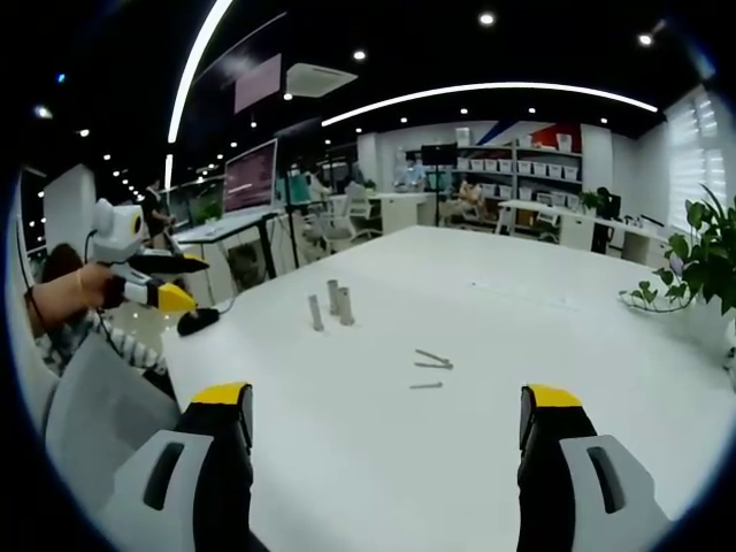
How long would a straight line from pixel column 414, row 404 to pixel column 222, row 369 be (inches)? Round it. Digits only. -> 12
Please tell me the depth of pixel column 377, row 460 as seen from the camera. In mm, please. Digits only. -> 189
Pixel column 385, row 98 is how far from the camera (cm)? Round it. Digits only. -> 386
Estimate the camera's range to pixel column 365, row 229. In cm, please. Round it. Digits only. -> 418
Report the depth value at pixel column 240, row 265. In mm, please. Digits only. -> 2349
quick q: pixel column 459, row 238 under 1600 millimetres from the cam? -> Yes
